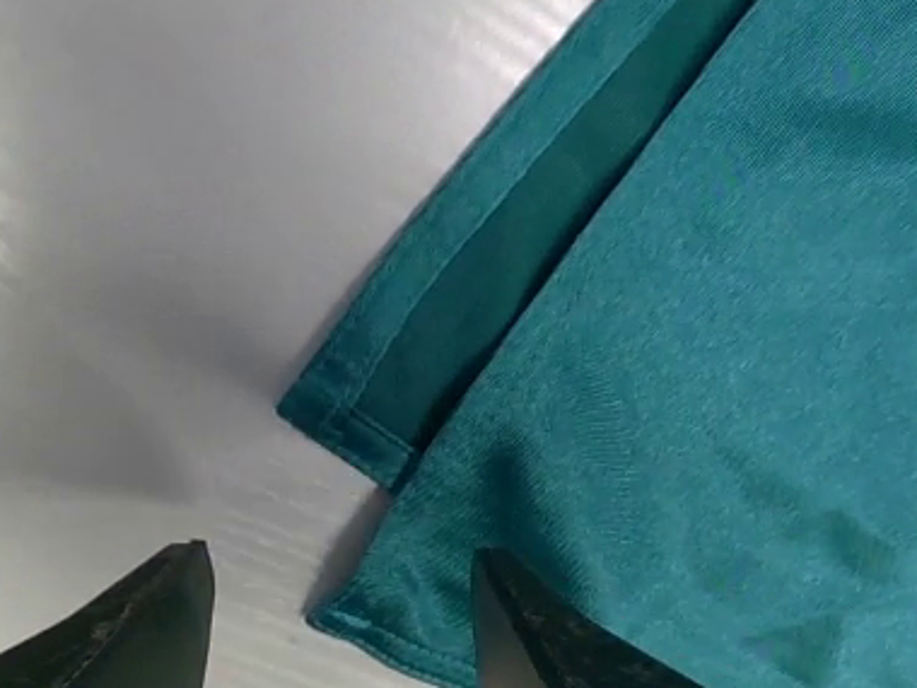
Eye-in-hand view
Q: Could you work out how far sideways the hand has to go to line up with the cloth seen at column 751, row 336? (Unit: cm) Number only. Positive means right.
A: 7.2
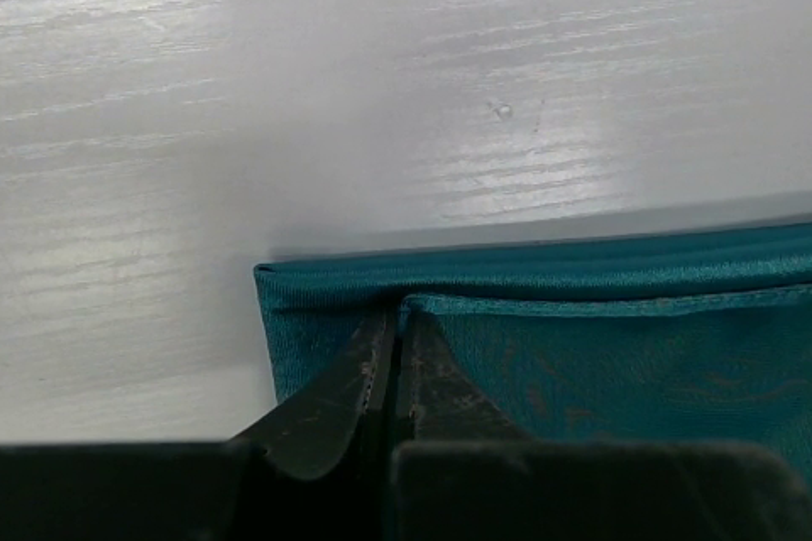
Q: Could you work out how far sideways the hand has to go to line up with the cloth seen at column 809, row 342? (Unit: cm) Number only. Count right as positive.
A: 11.3
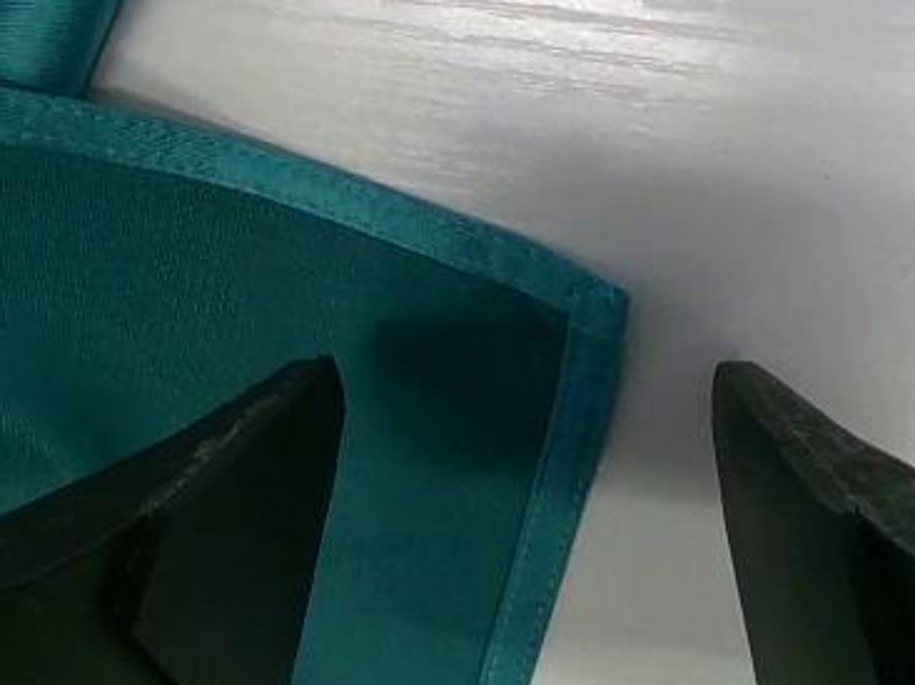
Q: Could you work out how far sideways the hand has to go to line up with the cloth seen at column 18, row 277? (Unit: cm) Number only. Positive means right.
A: -8.5
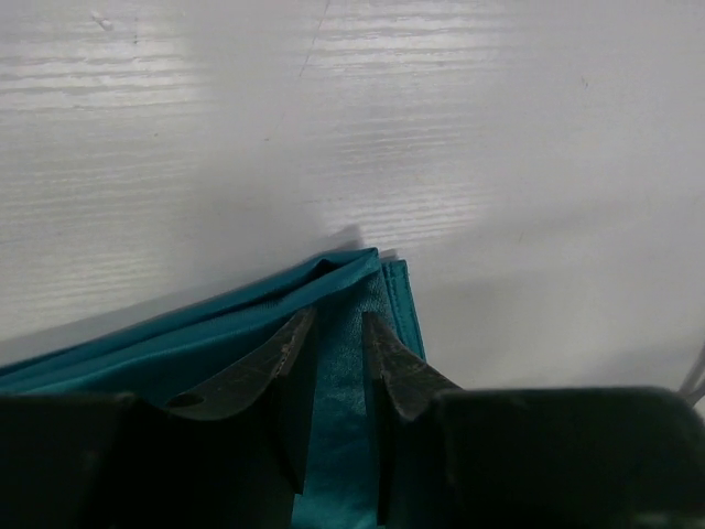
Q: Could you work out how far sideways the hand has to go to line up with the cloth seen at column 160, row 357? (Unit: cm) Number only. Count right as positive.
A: -6.8
